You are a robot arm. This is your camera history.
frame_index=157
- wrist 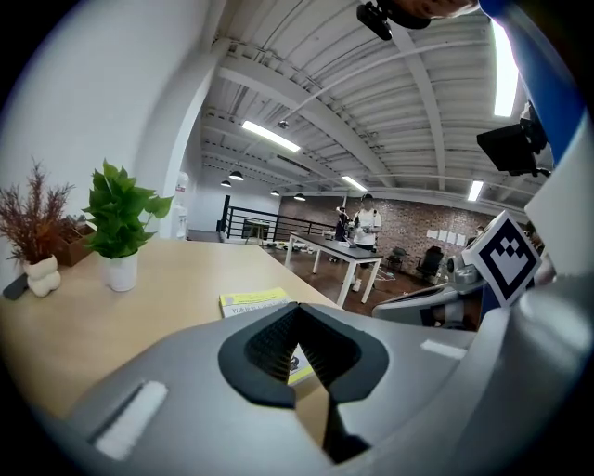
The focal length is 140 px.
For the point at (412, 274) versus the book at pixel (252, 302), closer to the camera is the book at pixel (252, 302).
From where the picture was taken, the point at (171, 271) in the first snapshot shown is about 36 cm away.
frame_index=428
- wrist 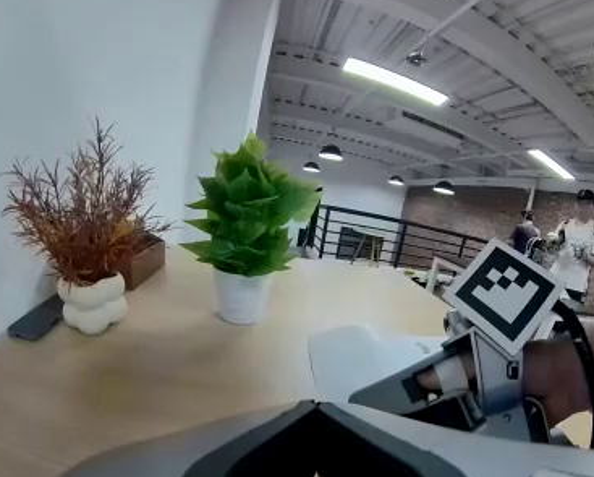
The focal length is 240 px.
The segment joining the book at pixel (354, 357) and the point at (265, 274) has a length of 19 cm.
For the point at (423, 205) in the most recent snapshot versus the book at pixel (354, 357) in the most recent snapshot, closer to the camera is the book at pixel (354, 357) in the most recent snapshot.
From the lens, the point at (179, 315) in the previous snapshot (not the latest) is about 22 cm away.
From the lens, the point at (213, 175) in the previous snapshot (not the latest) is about 505 cm away.
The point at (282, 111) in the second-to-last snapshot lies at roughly 218 cm from the camera.
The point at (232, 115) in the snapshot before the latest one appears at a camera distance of 238 cm.
